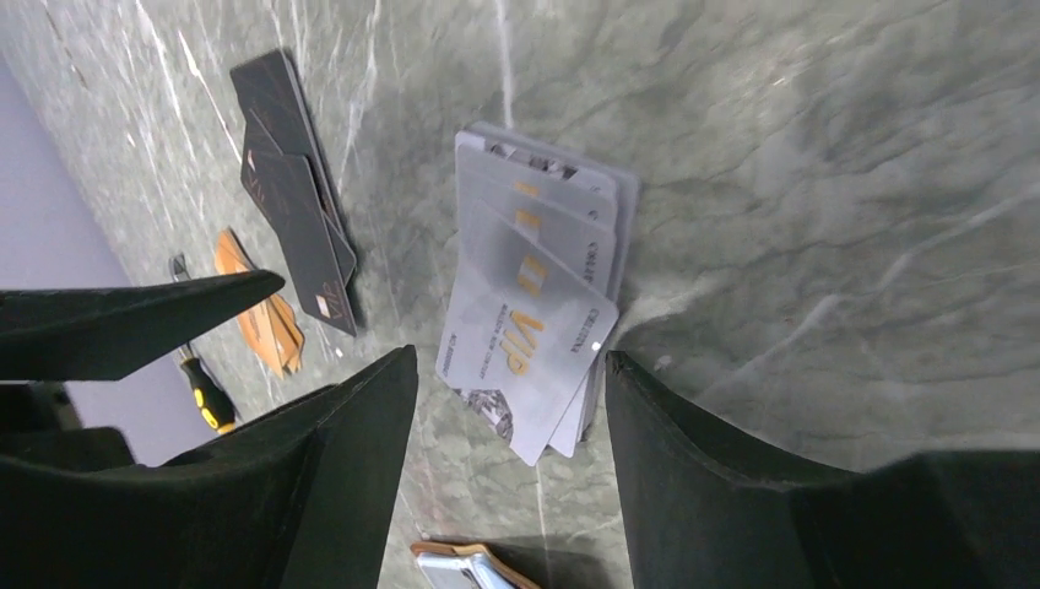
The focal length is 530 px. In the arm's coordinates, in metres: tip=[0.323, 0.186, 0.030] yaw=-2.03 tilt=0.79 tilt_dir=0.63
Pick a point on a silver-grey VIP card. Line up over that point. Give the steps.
Silver-grey VIP card: pixel (532, 319)
Going straight down, the gripper lands at: (549, 332)
Error right in the picture ≈ -0.007 m
Error up in the picture ≈ 0.002 m
Picture right, in the arm's axes = (cos(yaw), sin(yaw)) = (cos(-2.03), sin(-2.03)) = (-0.443, -0.896)
Picture up, in the arm's axes = (-sin(yaw), cos(yaw)) = (0.896, -0.443)
Move = error right × picture right + error up × picture up = -0.007 × (-0.443, -0.896) + 0.002 × (0.896, -0.443) = (0.005, 0.005) m
Goal = tip + move = (0.323, 0.186) + (0.005, 0.005) = (0.328, 0.191) m
Distance to move = √(0.005² + 0.005²) = 0.007 m
Lined up before the move (within 0.02 m)? 0.007 < 0.02, so yes
